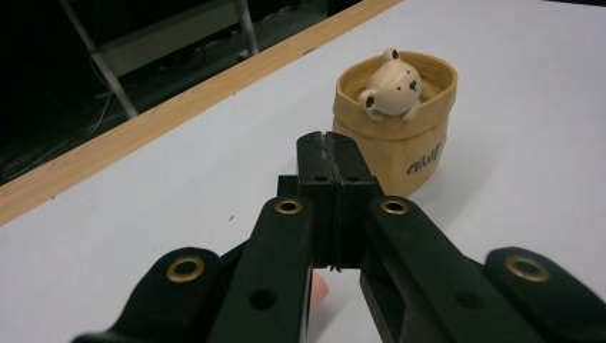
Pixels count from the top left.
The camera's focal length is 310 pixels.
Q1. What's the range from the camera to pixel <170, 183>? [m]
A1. around 0.267 meters

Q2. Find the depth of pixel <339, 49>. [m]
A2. around 0.401 meters

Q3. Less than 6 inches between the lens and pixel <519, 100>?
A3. no

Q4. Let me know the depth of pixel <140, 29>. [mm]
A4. around 1416 millimeters

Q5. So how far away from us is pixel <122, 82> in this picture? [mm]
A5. around 1497 millimeters

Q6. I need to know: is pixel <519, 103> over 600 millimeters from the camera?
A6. no

